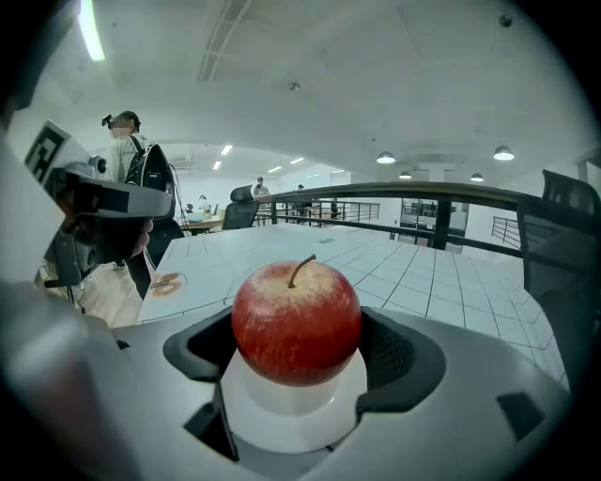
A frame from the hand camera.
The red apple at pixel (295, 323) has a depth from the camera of 0.06 meters.
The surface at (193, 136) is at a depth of 1.93 meters.
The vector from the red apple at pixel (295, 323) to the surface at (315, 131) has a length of 4.39 meters.
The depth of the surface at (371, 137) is 3.75 meters.
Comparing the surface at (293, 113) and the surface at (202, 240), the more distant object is the surface at (293, 113).
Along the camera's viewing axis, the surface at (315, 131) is 3.33 meters out.
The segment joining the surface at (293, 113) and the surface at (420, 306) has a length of 4.07 meters.
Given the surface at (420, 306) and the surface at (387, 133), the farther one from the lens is the surface at (387, 133).
